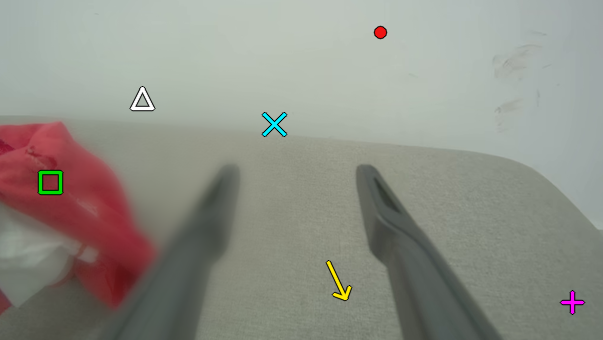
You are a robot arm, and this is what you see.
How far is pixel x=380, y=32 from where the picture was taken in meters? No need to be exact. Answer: 0.53 meters.
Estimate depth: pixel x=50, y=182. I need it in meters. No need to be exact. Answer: 0.16 meters.
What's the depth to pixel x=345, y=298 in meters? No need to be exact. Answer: 0.24 meters.
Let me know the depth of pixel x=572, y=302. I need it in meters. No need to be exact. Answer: 0.25 meters.
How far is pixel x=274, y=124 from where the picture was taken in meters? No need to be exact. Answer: 0.66 meters.
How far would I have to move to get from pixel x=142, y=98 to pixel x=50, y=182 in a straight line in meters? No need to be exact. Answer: 0.57 meters.
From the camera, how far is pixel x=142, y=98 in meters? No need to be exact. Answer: 0.65 meters.
